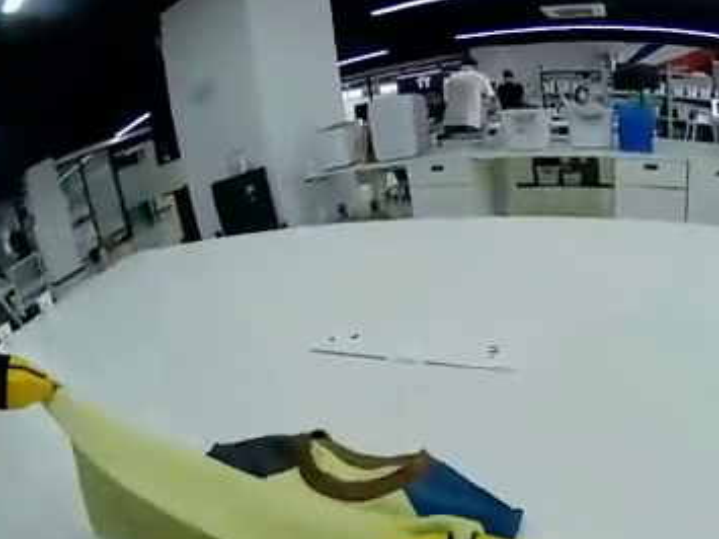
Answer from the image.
Input: I'd like the distance from the camera to the brown knitted-looking collar located at column 355, row 465. Roughly is fine. Write numbers in words.
Output: Thirty-six centimetres
Input: What is the distance between the camera and the table located at column 632, row 345? Roughly is fine. Write numbers in words.
Output: Forty-two centimetres
Input: Work out how far the spot at column 371, row 114 is from the camera's viewpoint. Roughly is fine. Write numbers in words.
Output: Two hundred forty-nine centimetres
Input: The spot at column 371, row 114 is how far from the table located at column 632, row 345? Roughly is fine. Write numbers in words.
Output: Two hundred thirty-three centimetres
Input: Which is farther from the spot the photo was taken from, the spot at column 314, row 223 or the spot at column 432, row 80?
Output: The spot at column 432, row 80
Input: The spot at column 158, row 333 or the spot at column 369, row 165: which one is nearer the camera?
Output: The spot at column 158, row 333
